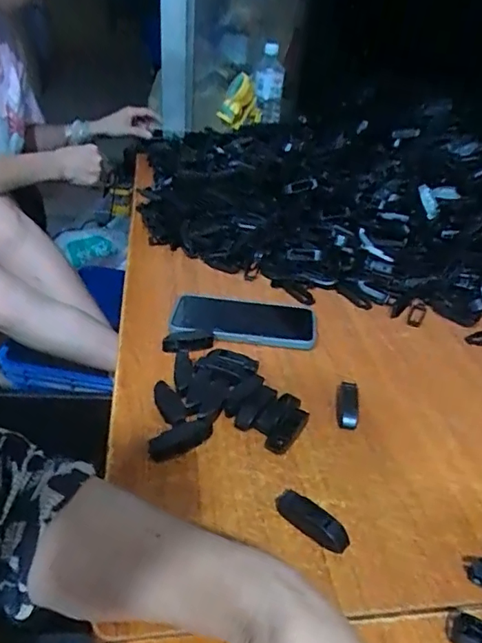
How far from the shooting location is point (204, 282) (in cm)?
67.1

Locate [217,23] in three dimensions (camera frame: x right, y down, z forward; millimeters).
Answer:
(-94, -1219, 2108)

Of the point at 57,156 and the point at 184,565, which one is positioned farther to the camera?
the point at 57,156

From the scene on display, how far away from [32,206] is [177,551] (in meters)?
0.87

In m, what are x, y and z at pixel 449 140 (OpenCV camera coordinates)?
(0.341, -0.296, 0.843)

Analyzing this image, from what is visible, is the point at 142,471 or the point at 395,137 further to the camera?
the point at 395,137

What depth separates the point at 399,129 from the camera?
945 mm

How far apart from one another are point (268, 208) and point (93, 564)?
589mm

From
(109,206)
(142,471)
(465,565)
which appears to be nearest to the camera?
(465,565)

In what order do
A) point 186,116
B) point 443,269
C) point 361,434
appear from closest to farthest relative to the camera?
point 361,434 < point 443,269 < point 186,116

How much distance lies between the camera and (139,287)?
66.2 centimetres

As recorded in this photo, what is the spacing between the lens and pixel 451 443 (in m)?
0.47

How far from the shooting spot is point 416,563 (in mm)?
367

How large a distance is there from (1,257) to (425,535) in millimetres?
700

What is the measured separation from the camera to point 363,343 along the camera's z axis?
590 mm

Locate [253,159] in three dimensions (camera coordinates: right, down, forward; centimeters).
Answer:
(1.9, -25.3, 80.6)

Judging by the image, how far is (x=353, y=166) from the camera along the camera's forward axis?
0.81 metres

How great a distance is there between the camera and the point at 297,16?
1.25 metres

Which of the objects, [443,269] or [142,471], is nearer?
[142,471]

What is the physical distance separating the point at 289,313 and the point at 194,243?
7.61 inches

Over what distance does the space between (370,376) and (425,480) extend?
13.4 centimetres

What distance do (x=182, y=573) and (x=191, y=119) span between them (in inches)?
45.39

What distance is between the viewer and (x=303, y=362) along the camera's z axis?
0.55 m
